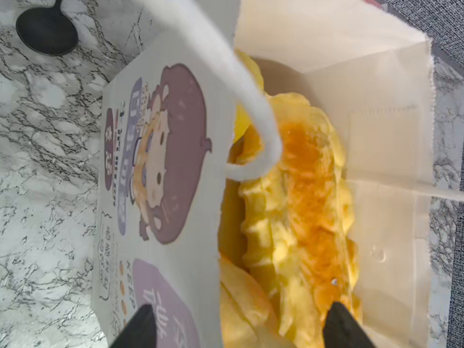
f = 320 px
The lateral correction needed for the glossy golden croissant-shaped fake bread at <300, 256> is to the right.
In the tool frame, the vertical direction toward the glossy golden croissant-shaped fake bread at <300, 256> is down.
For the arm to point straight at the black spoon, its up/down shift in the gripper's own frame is 4.0 cm up.
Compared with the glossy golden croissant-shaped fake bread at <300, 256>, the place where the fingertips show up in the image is lower.
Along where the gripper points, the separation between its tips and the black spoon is 24.7 cm.
